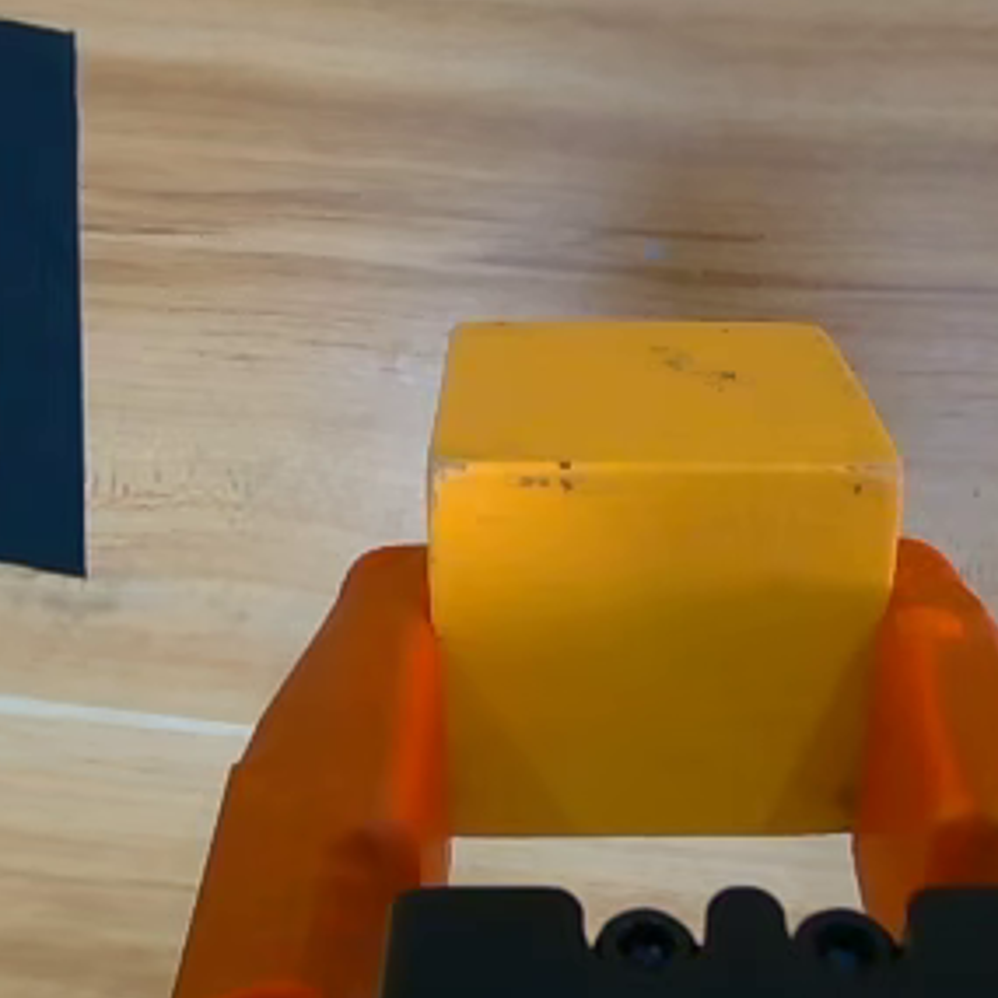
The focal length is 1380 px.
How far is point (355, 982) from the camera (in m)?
0.093
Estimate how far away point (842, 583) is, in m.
0.124
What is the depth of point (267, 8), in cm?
23.8
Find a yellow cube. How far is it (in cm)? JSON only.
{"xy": [663, 499], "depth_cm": 12.0}
